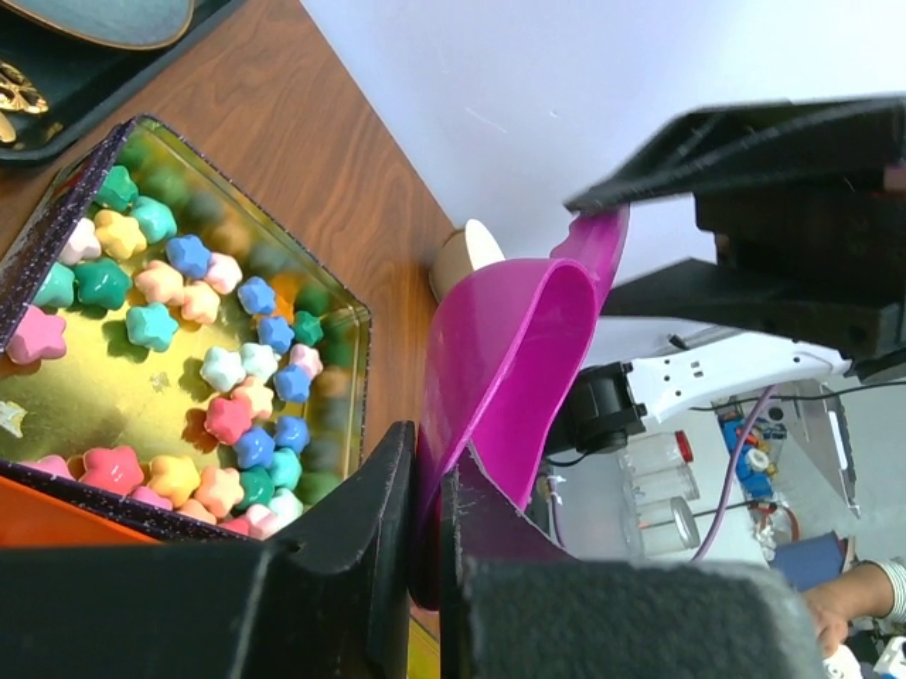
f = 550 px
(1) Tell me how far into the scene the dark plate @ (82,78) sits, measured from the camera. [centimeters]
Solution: 28.0 centimetres.
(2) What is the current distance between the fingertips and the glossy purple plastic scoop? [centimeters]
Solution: 4.5 centimetres.
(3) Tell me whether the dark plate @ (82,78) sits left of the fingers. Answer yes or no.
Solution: Yes.
